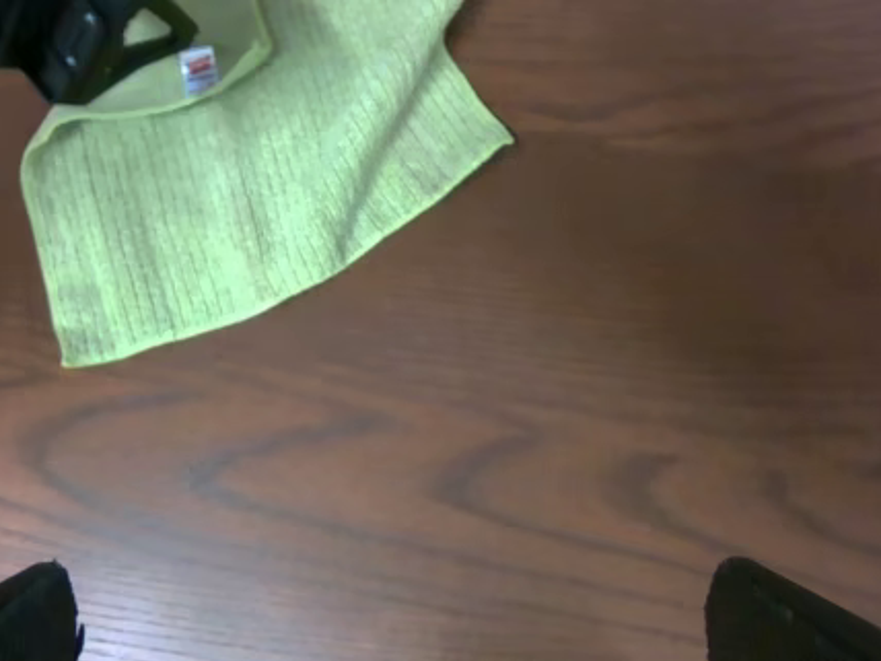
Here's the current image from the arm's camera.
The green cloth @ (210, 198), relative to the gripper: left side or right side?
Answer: left
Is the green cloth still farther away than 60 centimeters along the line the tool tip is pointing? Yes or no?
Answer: no
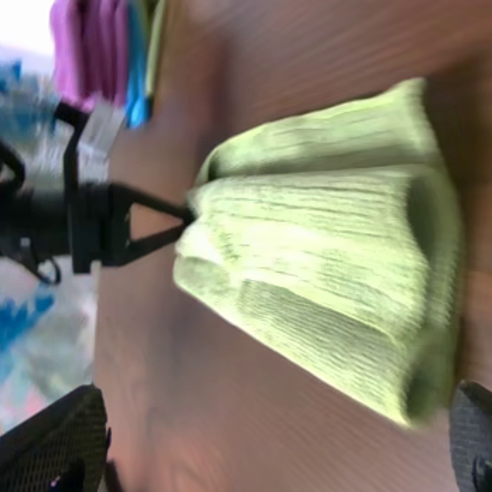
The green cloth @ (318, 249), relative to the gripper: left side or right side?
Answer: right
